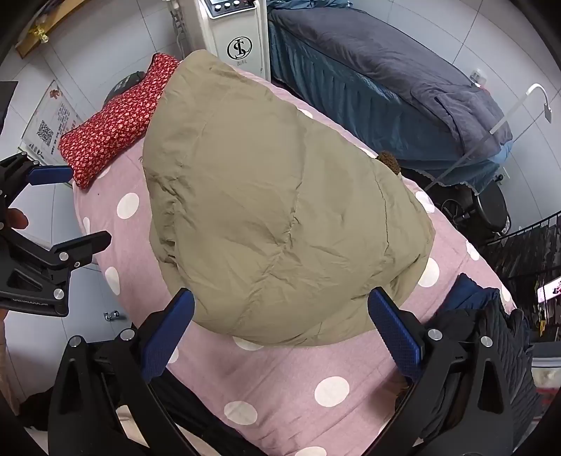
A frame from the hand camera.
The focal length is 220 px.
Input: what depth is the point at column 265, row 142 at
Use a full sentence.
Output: The camera sees the point at column 265, row 142 at a depth of 7.2 in.
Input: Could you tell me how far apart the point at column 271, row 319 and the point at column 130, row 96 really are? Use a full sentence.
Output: Measured point to point, the point at column 271, row 319 and the point at column 130, row 96 are 26.1 in apart.
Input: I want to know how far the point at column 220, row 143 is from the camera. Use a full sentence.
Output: Looking through the camera, the point at column 220, row 143 is about 6.8 in away.
